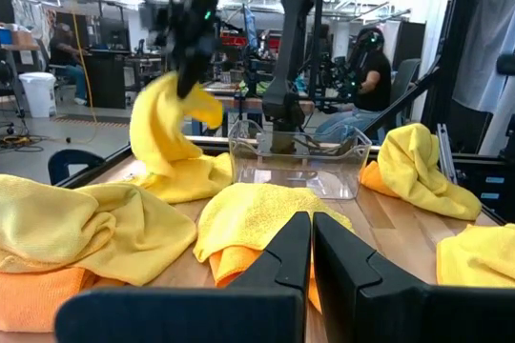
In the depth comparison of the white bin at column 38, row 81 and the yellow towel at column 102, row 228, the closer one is the yellow towel.
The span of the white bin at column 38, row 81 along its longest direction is 0.521 m.
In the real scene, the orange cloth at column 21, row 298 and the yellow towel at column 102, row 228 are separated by 0.089 m, point to point.
